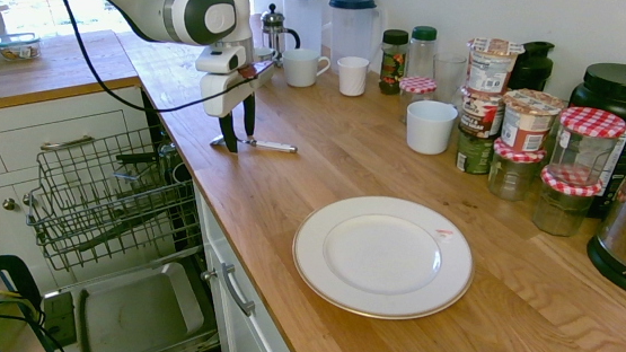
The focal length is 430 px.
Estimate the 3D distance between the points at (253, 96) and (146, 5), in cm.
28.1
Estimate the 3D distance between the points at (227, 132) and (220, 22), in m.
0.22
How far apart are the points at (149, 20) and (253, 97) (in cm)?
26.8
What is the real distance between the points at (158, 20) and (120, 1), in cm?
6.4
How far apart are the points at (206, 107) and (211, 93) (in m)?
0.03
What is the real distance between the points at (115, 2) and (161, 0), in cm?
7.3
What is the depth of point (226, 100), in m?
0.80
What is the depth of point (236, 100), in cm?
83.5
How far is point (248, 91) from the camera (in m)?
0.88
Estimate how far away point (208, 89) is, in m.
0.78
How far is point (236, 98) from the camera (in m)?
0.83
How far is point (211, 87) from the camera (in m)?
0.77
